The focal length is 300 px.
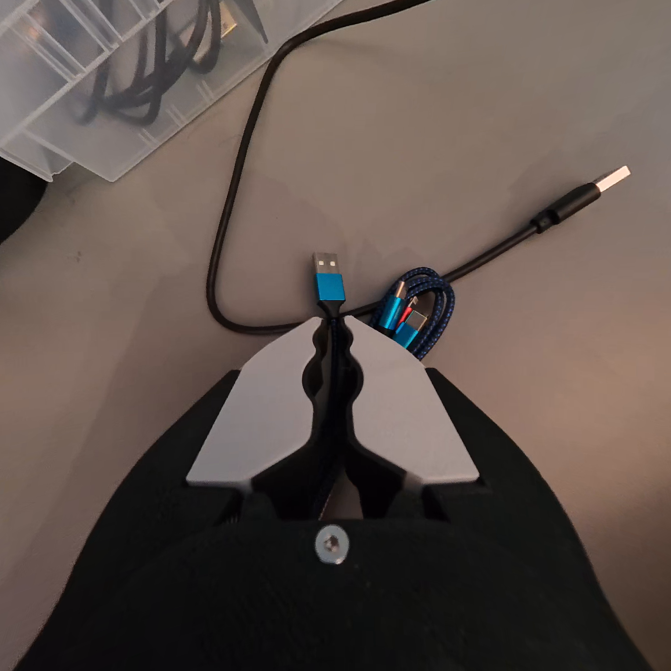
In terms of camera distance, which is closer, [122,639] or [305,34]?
[122,639]

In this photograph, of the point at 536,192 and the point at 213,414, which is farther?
the point at 536,192

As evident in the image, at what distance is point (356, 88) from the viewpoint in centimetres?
17.1

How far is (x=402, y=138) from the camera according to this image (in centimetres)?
16.1

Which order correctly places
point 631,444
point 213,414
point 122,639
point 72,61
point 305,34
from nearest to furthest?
point 122,639, point 213,414, point 631,444, point 72,61, point 305,34

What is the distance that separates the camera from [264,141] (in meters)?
0.179

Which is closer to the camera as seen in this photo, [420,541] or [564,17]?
[420,541]

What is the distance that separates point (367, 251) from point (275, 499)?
123 millimetres

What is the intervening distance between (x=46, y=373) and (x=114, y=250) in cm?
8.9

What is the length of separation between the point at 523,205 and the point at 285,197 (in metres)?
0.123

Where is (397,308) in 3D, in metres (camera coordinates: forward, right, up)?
(0.138, 0.029, 0.012)

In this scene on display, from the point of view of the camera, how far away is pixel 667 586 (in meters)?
0.110

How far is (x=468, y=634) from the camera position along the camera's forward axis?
4.0cm

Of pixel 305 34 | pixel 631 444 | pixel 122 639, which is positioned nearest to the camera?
pixel 122 639

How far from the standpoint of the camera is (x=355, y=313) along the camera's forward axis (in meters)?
0.148

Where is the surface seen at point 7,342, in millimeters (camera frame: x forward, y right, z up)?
(199, -219, -5)

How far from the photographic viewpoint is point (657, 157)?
0.434 feet

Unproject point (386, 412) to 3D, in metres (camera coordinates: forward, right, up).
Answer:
(0.080, 0.014, -0.021)

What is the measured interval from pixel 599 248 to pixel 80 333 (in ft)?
0.941

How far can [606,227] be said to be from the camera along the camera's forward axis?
133mm

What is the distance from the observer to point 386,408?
0.082 metres

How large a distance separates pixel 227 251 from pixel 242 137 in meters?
0.074

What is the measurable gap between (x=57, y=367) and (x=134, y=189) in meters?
0.124
